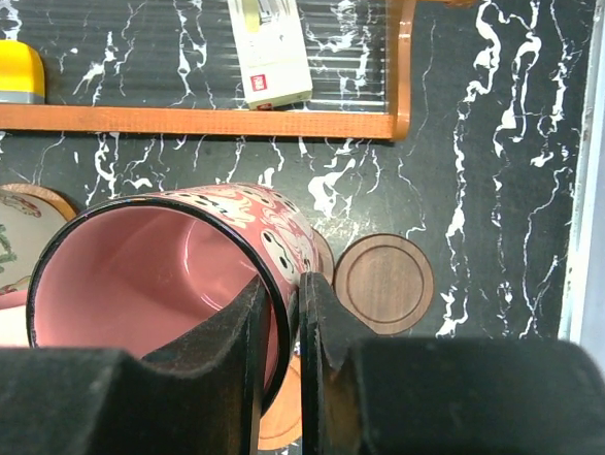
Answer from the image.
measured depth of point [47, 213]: 319 mm
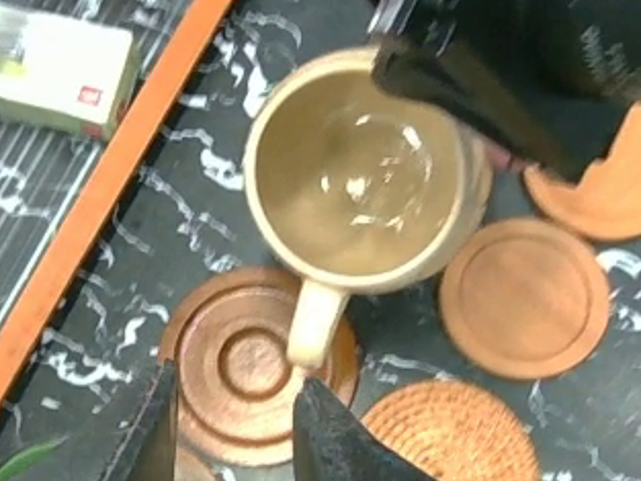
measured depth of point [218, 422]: 423 mm
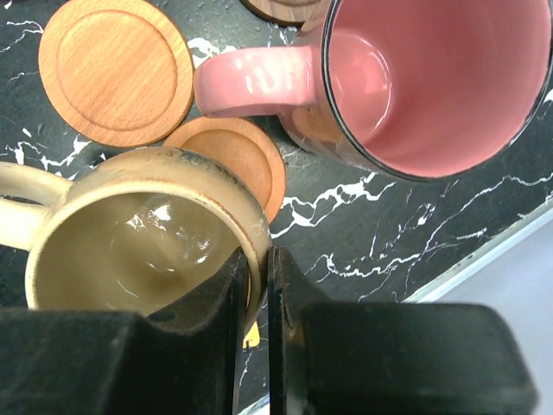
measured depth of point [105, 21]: 198 mm
